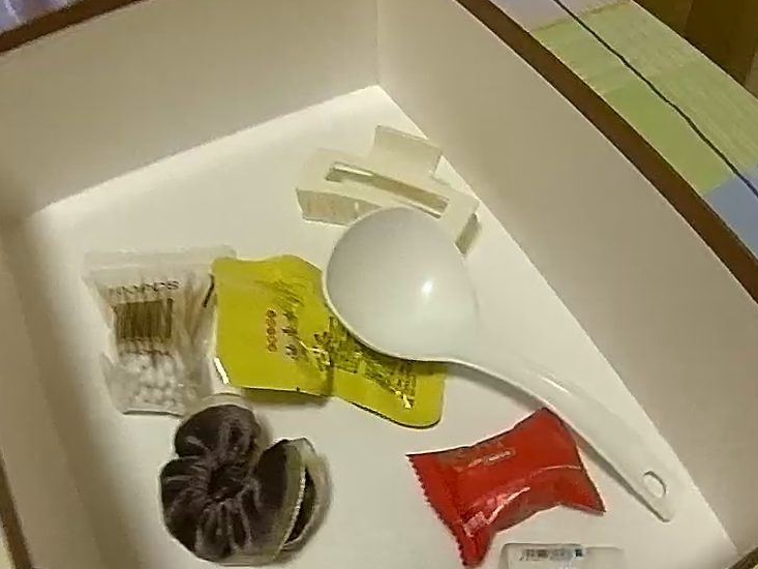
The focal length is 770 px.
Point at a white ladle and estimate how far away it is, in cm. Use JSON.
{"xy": [408, 298], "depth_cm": 32.7}
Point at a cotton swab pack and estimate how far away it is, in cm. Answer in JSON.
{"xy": [155, 334], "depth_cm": 31.9}
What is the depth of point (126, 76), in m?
0.353
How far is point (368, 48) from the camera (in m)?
0.402
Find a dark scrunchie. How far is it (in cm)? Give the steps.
Pixel: (238, 495)
Edges: (173, 455), (313, 533)
Size in the image = √((313 − 173)² + (533 − 455)²) = 160 px
Physical size ≈ 6.1 cm
Distance = focal length × physical size ÷ size in the image = 770 × 6.1 ÷ 160 = 29.4 cm
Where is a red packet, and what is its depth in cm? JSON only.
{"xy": [507, 484], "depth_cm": 28.3}
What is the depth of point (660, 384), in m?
0.296
